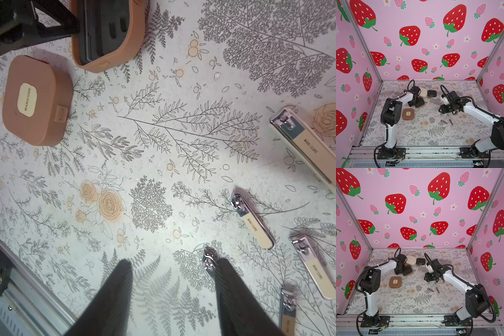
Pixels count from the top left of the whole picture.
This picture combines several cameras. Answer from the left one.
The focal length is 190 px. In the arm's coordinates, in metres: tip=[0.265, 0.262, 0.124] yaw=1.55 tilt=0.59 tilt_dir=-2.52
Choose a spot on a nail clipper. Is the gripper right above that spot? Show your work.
Nail clipper: pixel (209, 262)
Going straight down, the gripper lands at: (213, 217)
Gap right in the picture ≈ -0.001 m
Gap up in the picture ≈ -0.041 m
Picture right, in the arm's axes = (cos(yaw), sin(yaw)) = (cos(1.55), sin(1.55)) = (0.021, 1.000)
Picture up, in the arm's axes = (-sin(yaw), cos(yaw)) = (-1.000, 0.021)
Move = gap right × picture right + gap up × picture up = -0.001 × (0.021, 1.000) + (-0.041) × (-1.000, 0.021) = (0.041, -0.002) m
Goal = tip + move = (0.265, 0.262) + (0.041, -0.002) = (0.306, 0.260) m
Length of the move = √(0.041² + (-0.002)²) = 0.041 m
Lined up (within 0.02 m)? 0.041 ≥ 0.02, so no
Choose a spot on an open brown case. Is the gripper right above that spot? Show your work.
Open brown case: pixel (131, 37)
Going straight down, the gripper lands at: (213, 217)
Gap right in the picture ≈ -0.080 m
Gap up in the picture ≈ 0.174 m
Picture right, in the arm's axes = (cos(yaw), sin(yaw)) = (cos(1.55), sin(1.55)) = (0.021, 1.000)
Picture up, in the arm's axes = (-sin(yaw), cos(yaw)) = (-1.000, 0.021)
Move = gap right × picture right + gap up × picture up = -0.080 × (0.021, 1.000) + 0.174 × (-1.000, 0.021) = (-0.176, -0.076) m
Goal = tip + move = (0.265, 0.262) + (-0.176, -0.076) = (0.089, 0.186) m
Length of the move = √((-0.176)² + (-0.076)²) = 0.192 m
Lined up (within 0.02 m)? 0.192 ≥ 0.02, so no
